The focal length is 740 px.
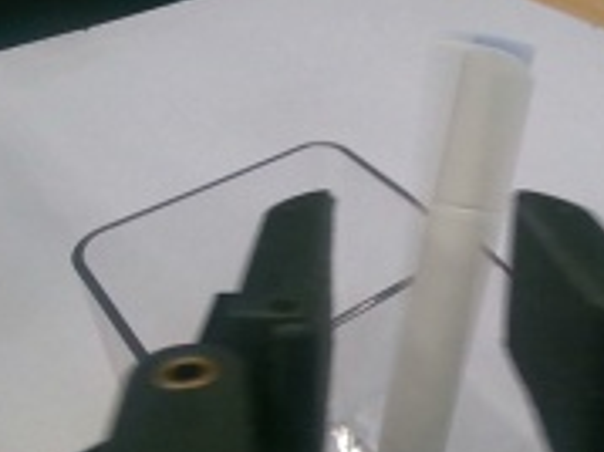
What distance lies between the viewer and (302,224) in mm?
96

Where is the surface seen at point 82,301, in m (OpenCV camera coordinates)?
(-0.081, 0.028, 0.278)

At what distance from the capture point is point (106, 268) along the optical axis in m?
0.144

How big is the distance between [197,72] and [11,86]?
0.337ft

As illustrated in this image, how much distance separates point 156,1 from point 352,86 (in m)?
0.245

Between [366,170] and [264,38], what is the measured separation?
309mm

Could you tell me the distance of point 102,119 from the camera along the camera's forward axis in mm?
382

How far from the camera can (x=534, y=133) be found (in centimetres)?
34.8

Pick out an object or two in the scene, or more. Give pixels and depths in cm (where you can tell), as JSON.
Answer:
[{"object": "white cylindrical marker pen", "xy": [453, 308], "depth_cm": 11.1}, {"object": "clear rectangular plastic container", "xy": [183, 234]}]

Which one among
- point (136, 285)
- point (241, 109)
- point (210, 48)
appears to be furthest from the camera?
point (210, 48)

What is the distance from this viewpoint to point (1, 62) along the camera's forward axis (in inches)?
17.23

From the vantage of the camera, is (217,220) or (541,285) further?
(217,220)

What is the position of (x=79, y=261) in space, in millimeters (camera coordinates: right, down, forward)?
(-41, 6, 138)

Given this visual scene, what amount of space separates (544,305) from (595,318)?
0.014m

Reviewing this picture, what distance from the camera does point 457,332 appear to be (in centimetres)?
11.3

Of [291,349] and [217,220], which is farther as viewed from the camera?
[217,220]

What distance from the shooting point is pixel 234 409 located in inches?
2.59

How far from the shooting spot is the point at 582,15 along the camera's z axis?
0.495 metres
